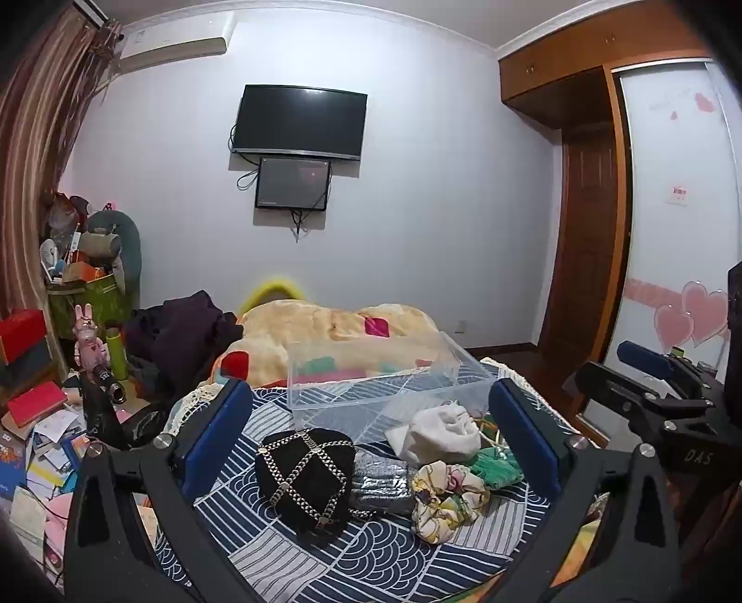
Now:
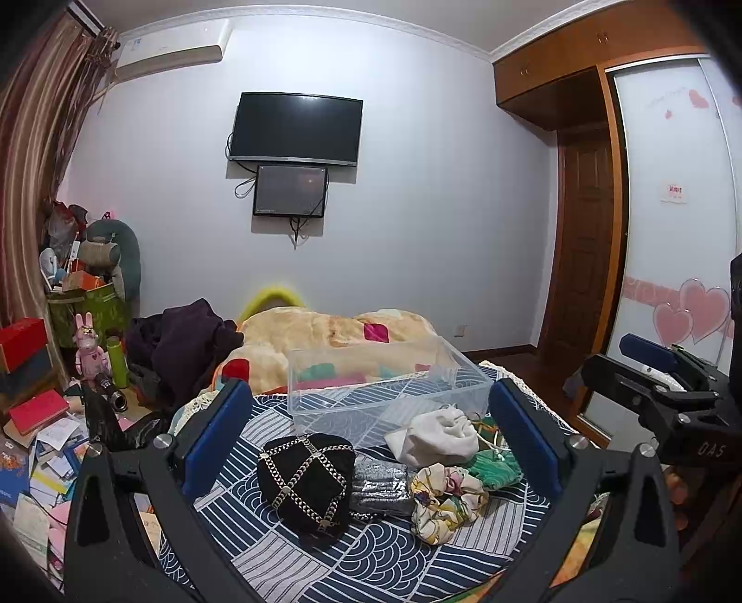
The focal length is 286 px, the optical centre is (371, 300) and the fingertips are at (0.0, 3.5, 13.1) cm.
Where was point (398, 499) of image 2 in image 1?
[398, 497]
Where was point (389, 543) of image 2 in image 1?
[388, 541]
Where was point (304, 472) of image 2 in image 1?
[303, 468]
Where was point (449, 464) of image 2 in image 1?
[450, 462]
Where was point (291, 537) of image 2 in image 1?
[289, 534]
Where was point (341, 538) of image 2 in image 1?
[339, 535]
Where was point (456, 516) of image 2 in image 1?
[457, 514]
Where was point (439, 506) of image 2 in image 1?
[440, 505]
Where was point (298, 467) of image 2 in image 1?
[297, 463]
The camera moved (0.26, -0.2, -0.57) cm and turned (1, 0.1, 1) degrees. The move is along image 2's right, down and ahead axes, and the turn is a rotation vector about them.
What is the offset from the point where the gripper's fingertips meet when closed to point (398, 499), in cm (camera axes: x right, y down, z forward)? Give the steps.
In image 1: (398, 497)
Lens distortion: too large to triangulate
Depth by eye ≈ 21.7 cm
Right of the camera ≈ 2.5 cm
Down from the camera ≈ 18.5 cm
Offset = (right, down, depth) - fingertips = (2.5, 18.5, 21.7) - (0.0, 3.5, 13.1) = (2.5, 15.0, 8.6) cm
If I closed now, would that point be between the fingertips? no
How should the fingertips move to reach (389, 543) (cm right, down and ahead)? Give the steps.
In image 1: (388, 541)
Lens distortion: too large to triangulate
Depth by eye ≈ 19.3 cm
Right of the camera ≈ 1.7 cm
Down from the camera ≈ 22.6 cm
Offset = (right, down, depth) - fingertips = (1.7, 22.6, 19.3) - (0.0, 3.5, 13.1) = (1.7, 19.1, 6.2) cm
If I closed now, would that point be between the fingertips? no
